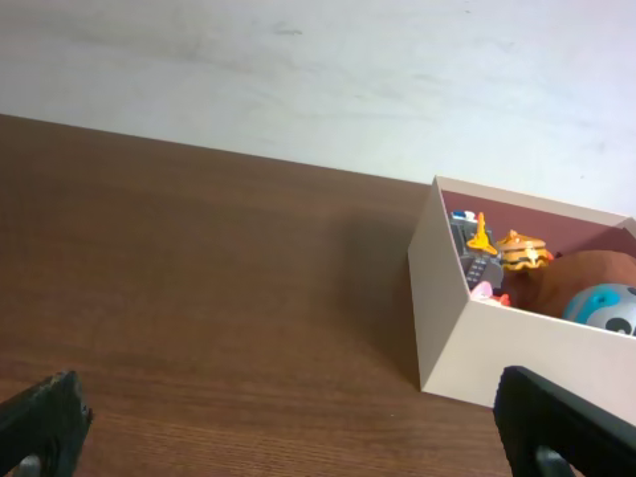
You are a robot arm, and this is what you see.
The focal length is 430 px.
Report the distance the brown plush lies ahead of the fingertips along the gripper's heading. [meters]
0.235
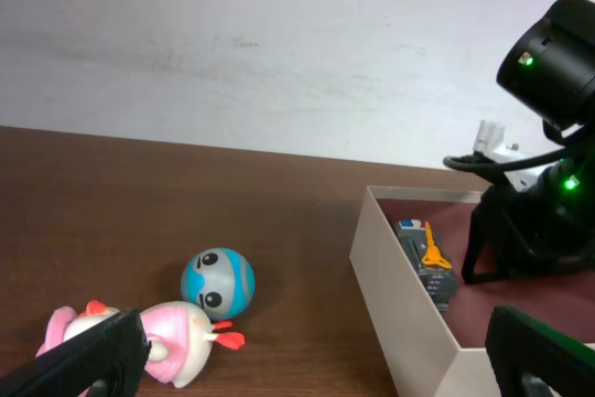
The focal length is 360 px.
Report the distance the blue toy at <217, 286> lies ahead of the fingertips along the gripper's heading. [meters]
0.142
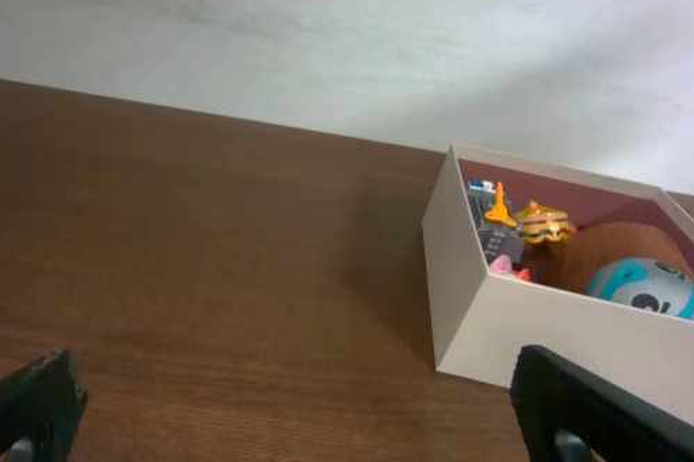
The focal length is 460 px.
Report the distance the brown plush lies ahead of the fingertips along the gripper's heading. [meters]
0.233
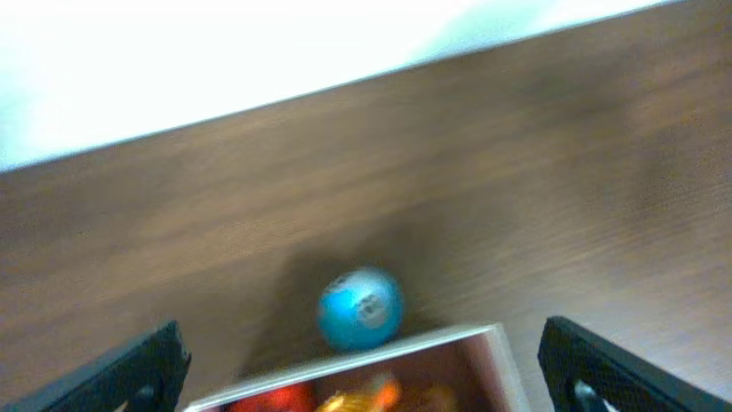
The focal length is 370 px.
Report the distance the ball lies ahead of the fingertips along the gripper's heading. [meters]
0.139
